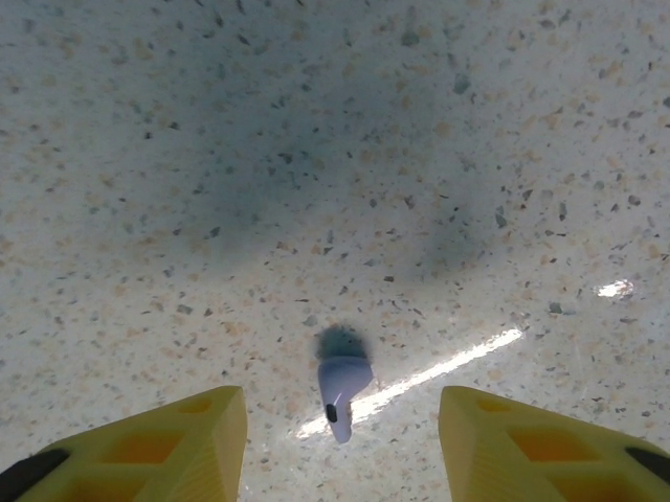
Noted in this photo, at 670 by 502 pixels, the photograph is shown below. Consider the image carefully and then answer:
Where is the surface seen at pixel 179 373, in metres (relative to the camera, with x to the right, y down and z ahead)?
(-0.052, 0.040, 0.136)

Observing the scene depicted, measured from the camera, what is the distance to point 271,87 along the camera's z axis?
0.351ft

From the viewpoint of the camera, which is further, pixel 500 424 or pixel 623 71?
pixel 623 71

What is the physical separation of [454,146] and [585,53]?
0.037m

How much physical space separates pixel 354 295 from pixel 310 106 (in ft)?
0.179

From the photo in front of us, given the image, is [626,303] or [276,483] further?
[276,483]

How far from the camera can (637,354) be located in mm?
119

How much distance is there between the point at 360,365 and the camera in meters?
0.121

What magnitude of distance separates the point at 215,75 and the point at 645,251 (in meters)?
0.125

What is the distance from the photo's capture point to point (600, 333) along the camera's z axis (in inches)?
4.67

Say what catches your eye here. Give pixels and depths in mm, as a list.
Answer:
- purple earbud [341,385]: 118 mm
- table [157,157]: 115 mm

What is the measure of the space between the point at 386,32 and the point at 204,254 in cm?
7.9

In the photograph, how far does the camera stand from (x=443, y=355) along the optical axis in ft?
0.411

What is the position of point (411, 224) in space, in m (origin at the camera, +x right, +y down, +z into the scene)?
(0.021, -0.009, 0.114)

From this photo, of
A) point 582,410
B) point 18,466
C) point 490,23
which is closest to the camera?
point 18,466

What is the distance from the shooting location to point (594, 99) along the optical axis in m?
0.101

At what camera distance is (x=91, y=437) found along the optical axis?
6.8 cm

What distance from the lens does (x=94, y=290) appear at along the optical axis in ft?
0.427
